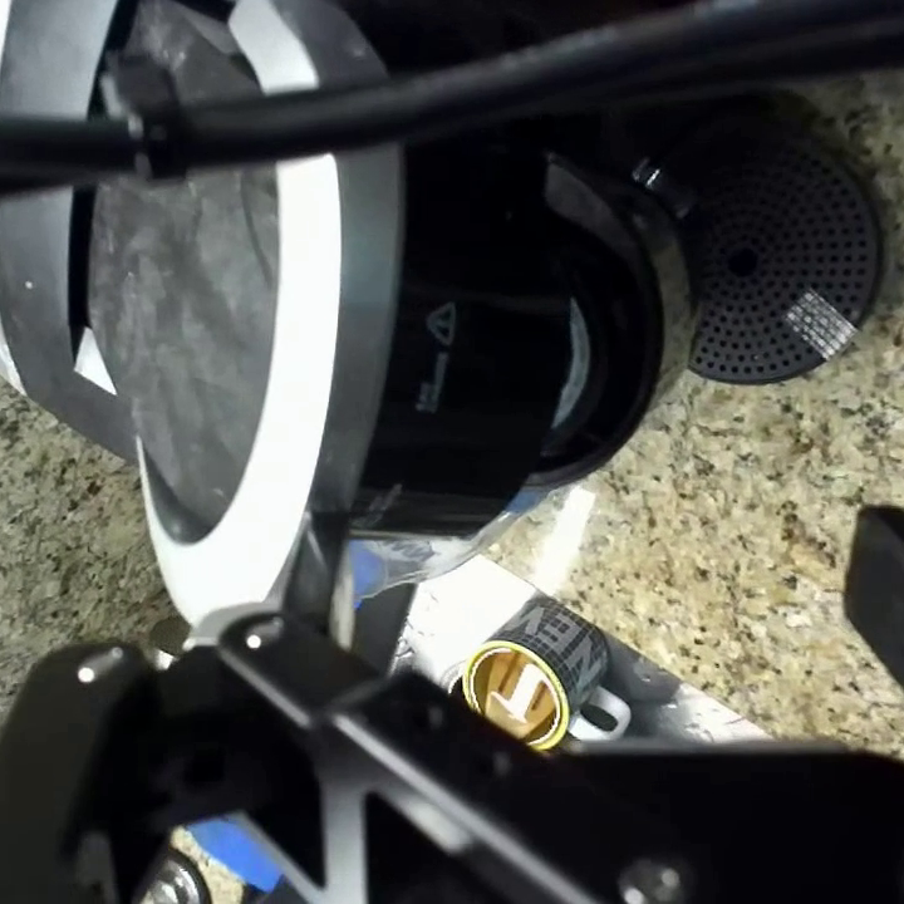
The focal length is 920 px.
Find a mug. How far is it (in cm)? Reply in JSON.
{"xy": [532, 673], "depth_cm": 73.1}
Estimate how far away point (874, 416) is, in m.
0.460
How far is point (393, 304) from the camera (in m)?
0.182
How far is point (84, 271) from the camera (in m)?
0.279
